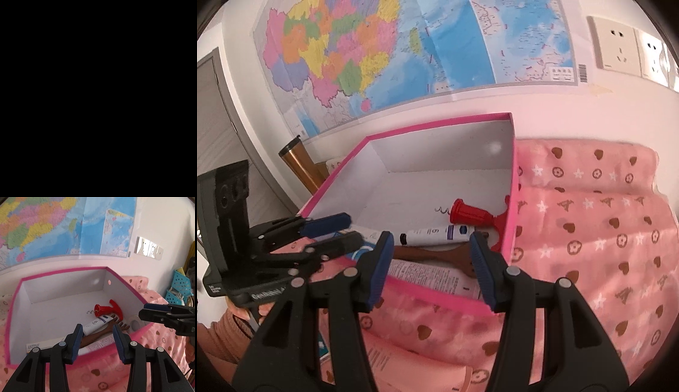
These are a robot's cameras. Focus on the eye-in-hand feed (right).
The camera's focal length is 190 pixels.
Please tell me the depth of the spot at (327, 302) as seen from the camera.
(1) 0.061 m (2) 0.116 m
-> 1
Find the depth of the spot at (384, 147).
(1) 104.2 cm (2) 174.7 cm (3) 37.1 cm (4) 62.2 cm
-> 3
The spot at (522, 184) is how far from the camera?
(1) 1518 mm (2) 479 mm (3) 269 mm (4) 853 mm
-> 3
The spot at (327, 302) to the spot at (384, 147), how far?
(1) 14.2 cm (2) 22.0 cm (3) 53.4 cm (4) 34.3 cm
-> 4
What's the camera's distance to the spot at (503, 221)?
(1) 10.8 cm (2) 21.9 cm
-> 2
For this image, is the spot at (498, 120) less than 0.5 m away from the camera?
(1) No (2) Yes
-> 2
